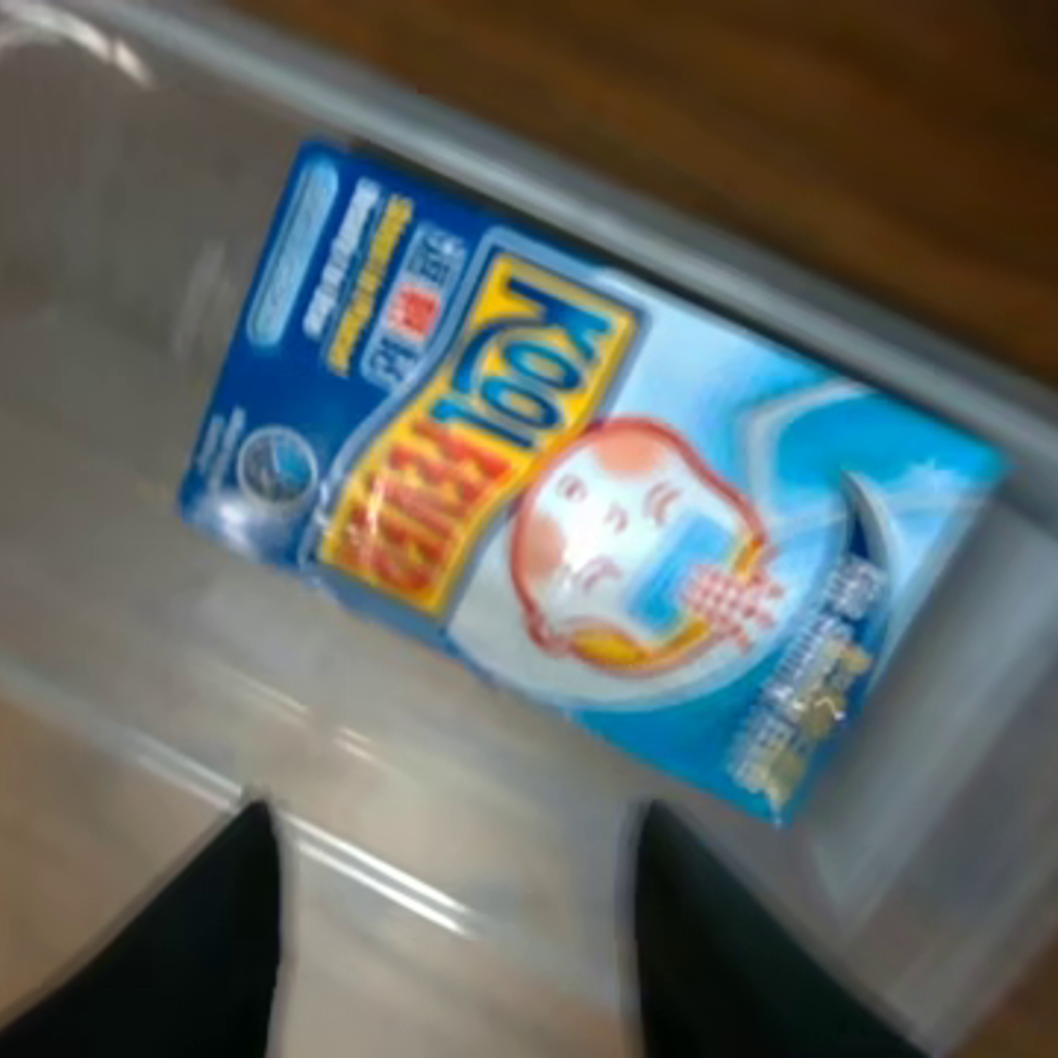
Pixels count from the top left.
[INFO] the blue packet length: 17.0 cm
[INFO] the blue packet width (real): 10.0 cm
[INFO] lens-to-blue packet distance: 22.1 cm
